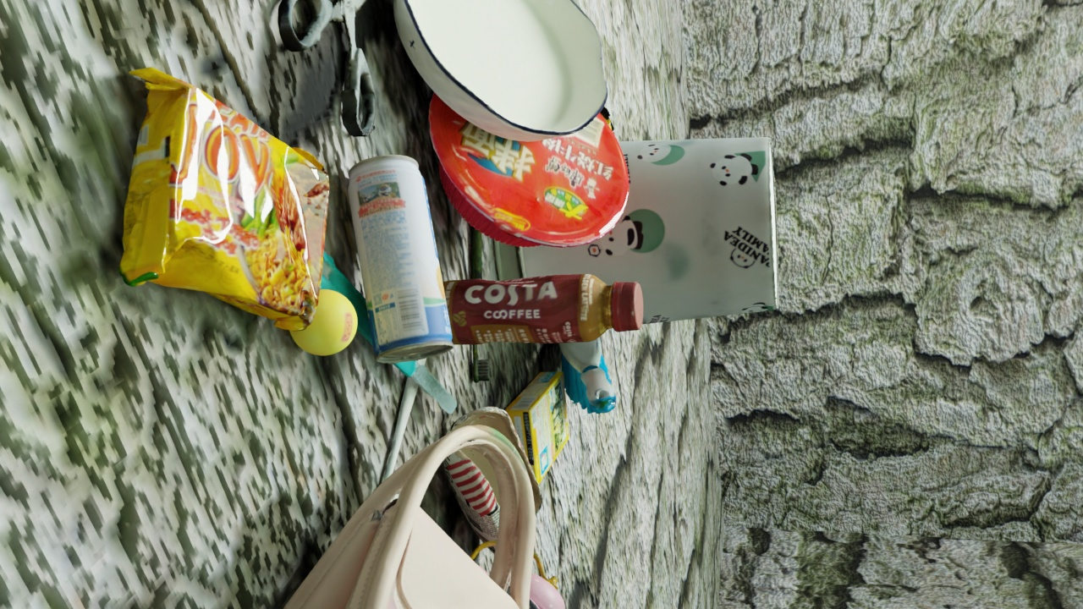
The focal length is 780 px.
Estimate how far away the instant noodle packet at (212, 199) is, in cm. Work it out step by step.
Endpoints: (131, 72), (302, 329)
True size ~ 15.9 cm
Apparent size = sqrt((302 - 131)**2 + (329 - 72)**2) = 309 px
Depth = focal length * true size / apparent size = 780 * 15.9 / 309 = 40.1 cm
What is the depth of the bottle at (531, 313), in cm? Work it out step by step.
Endpoints: (449, 314), (644, 304)
True size ~ 16.4 cm
Apparent size = sqrt((644 - 449)**2 + (314 - 304)**2) = 195 px
Depth = focal length * true size / apparent size = 780 * 16.4 / 195 = 65.6 cm
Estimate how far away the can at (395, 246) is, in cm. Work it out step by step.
Endpoints: (378, 156), (415, 360)
True size ~ 14.2 cm
Apparent size = sqrt((415 - 378)**2 + (360 - 156)**2) = 207 px
Depth = focal length * true size / apparent size = 780 * 14.2 / 207 = 53.5 cm
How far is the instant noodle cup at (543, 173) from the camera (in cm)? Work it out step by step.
Endpoints: (439, 170), (628, 170)
True size ~ 16.8 cm
Apparent size = 628 - 439 = 189 px
Depth = focal length * true size / apparent size = 780 * 16.8 / 189 = 69.3 cm
